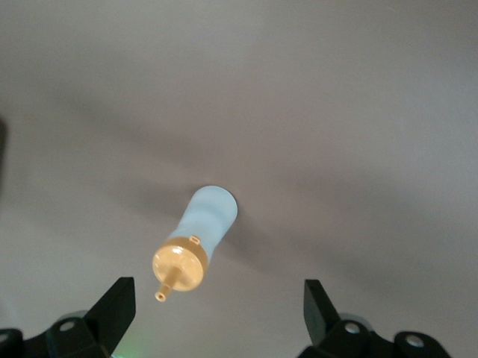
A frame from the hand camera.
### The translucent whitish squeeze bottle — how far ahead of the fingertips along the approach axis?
10.7 cm.

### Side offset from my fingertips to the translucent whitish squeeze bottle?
4.4 cm to the left.

